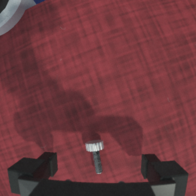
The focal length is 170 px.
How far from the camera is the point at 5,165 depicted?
198 mm

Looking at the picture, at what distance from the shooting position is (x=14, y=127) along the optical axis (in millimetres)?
198

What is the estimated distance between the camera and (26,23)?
0.202m

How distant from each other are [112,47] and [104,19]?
3.7 cm

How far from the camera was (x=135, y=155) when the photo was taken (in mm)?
184

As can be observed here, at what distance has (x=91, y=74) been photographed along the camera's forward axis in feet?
0.630

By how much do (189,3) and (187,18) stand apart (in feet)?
0.081

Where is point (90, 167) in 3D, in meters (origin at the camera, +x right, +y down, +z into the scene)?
(-0.009, 0.079, 0.188)

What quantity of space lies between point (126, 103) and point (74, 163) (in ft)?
0.297

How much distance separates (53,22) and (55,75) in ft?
0.223

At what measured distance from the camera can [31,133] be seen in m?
0.196

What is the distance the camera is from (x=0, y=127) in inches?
7.86

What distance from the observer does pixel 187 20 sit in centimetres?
18.5

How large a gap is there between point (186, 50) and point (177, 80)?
40 millimetres

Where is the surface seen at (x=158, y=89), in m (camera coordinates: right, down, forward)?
(0.067, -0.010, 0.185)

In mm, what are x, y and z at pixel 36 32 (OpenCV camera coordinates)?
(-78, -81, 200)

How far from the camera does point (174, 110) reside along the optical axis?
0.183 metres
